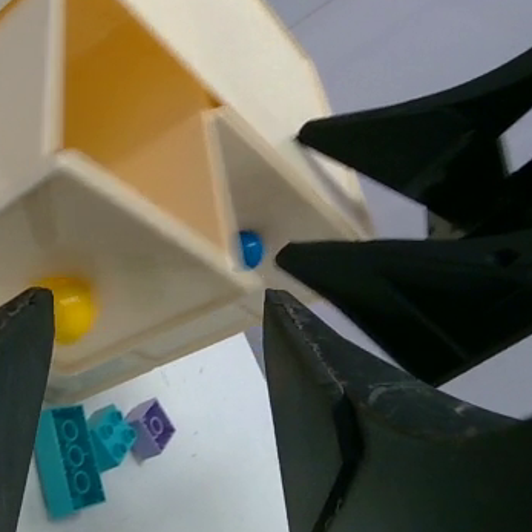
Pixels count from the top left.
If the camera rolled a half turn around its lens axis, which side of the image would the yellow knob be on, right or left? Right.
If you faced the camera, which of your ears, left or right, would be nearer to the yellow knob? Right.
